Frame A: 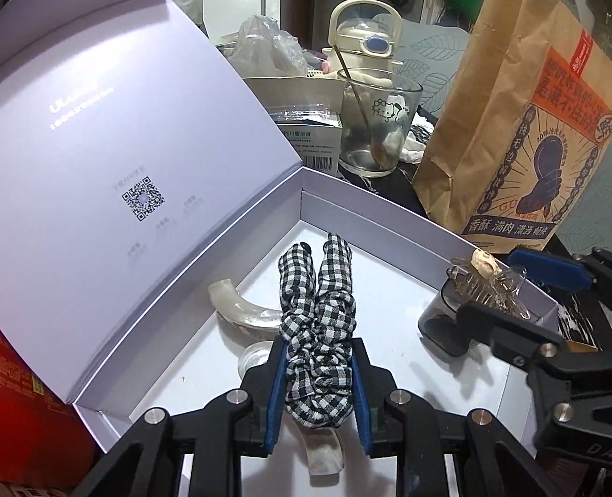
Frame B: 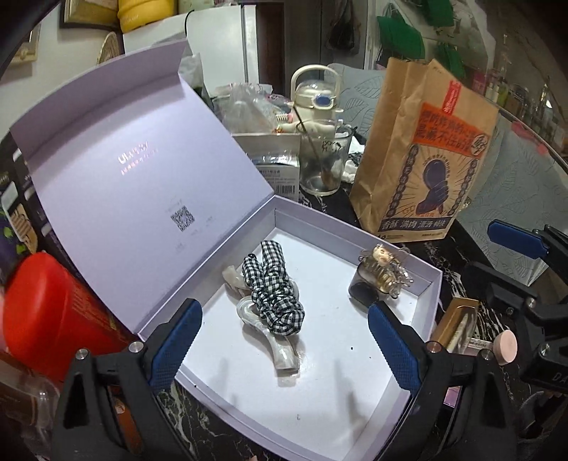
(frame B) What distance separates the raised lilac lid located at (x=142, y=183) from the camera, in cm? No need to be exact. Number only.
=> 17
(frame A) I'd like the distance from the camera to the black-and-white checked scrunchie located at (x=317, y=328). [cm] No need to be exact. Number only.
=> 11
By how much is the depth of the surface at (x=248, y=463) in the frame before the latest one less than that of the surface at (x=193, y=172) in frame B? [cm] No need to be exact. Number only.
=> 9
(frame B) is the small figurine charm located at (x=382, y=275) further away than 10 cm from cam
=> yes
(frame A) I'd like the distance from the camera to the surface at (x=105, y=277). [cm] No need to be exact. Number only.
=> 11
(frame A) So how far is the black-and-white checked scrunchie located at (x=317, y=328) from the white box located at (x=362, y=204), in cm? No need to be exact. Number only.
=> 11
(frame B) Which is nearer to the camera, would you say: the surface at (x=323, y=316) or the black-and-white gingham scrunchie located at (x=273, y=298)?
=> black-and-white gingham scrunchie located at (x=273, y=298)
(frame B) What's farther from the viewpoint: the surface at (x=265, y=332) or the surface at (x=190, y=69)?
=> surface at (x=190, y=69)
